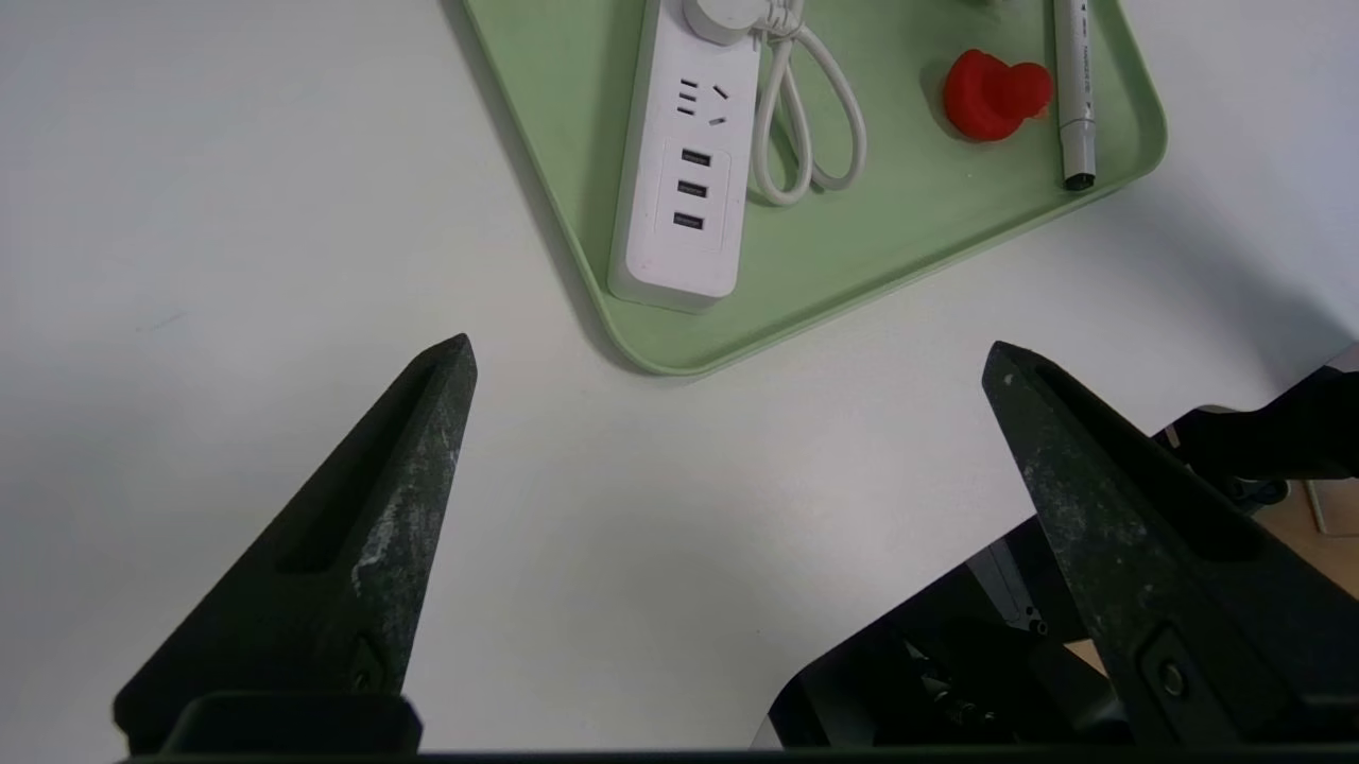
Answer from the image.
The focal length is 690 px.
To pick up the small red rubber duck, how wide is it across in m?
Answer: 0.050
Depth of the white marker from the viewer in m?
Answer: 0.388
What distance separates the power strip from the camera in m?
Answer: 0.284
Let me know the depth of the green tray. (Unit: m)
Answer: 0.363
